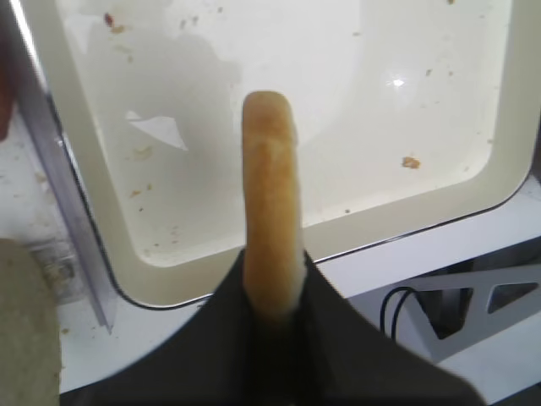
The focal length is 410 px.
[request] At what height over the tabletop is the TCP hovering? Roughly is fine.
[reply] ~11 cm.
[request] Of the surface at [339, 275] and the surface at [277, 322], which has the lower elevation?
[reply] The surface at [339, 275].
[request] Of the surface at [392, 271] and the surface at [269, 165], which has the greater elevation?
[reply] The surface at [269, 165].
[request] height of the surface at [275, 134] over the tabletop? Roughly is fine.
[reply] ~13 cm.
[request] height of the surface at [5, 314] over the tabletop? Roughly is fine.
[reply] ~6 cm.
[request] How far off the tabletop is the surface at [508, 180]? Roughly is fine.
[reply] ~2 cm.
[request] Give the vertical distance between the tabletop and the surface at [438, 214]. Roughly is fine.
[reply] ~2 cm.
